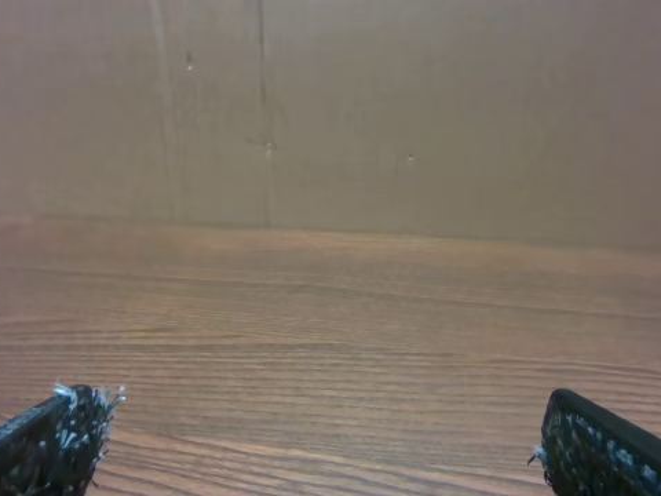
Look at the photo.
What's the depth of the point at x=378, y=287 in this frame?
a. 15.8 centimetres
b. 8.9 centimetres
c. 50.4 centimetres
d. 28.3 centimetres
c
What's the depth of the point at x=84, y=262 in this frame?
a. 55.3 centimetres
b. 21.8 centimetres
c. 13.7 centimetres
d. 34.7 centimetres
a
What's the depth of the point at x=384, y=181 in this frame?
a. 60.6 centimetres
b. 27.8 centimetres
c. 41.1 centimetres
a
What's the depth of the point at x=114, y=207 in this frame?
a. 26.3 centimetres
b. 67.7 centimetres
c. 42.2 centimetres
b
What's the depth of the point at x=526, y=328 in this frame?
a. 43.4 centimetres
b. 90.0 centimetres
a
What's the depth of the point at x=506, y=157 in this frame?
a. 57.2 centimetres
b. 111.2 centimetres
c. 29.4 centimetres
a
